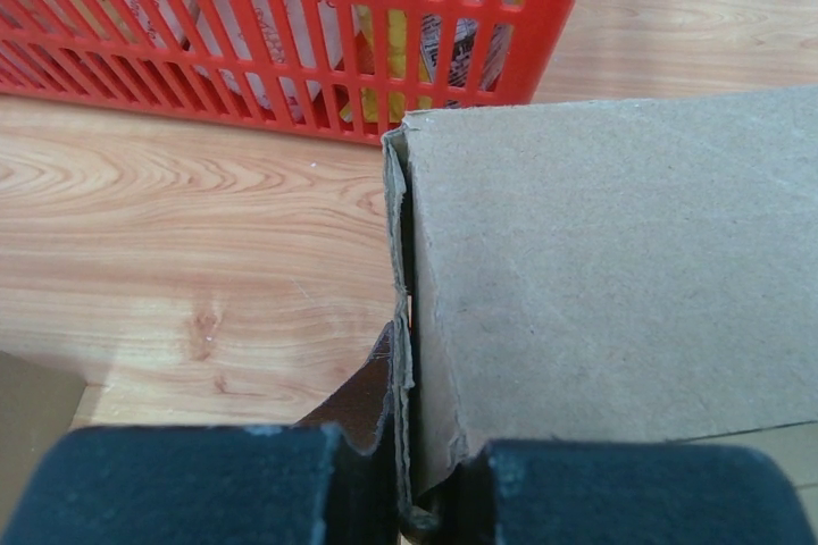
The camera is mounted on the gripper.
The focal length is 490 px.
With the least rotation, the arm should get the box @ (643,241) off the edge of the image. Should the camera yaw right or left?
left

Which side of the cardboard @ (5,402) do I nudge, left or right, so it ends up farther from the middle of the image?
right

